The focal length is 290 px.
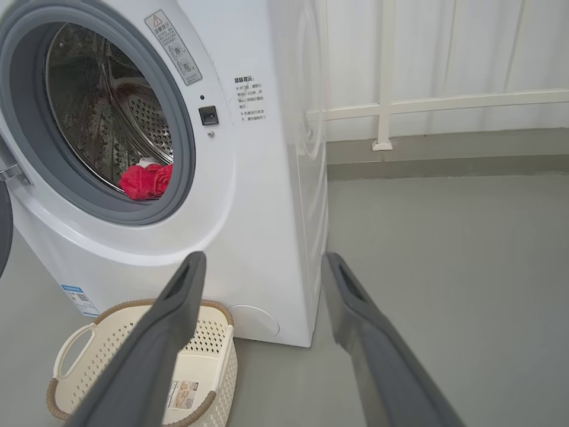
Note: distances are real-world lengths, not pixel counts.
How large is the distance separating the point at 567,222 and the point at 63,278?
4.031 ft

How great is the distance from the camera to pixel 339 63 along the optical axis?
3.533ft

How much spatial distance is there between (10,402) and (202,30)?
795 millimetres

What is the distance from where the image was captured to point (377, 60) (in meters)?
1.048

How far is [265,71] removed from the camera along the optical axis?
299mm

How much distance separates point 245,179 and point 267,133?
2.69 inches

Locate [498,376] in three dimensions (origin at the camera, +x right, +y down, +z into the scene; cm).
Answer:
(34.6, 26.3, 49.4)

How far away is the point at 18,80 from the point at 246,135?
14.73 inches

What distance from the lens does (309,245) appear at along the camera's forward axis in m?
0.508

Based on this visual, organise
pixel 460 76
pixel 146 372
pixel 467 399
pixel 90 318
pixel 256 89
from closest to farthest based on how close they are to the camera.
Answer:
pixel 146 372 → pixel 256 89 → pixel 467 399 → pixel 90 318 → pixel 460 76

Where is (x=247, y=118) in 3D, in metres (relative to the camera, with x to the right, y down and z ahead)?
(-0.042, -0.108, 0.329)

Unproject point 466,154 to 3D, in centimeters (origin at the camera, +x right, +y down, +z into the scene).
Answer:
(60.6, -19.7, 102.8)

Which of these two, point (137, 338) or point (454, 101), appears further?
point (454, 101)

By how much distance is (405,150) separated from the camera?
1.124 meters

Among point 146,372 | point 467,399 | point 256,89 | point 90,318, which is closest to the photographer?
point 146,372

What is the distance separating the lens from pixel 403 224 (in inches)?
34.08

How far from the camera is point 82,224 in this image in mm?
511

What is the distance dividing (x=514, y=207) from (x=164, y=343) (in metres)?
1.036

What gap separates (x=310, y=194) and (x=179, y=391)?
0.428 metres

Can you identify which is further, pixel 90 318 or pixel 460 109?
pixel 460 109

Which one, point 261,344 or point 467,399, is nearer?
point 467,399

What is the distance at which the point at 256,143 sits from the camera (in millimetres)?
344

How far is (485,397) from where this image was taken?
0.469m
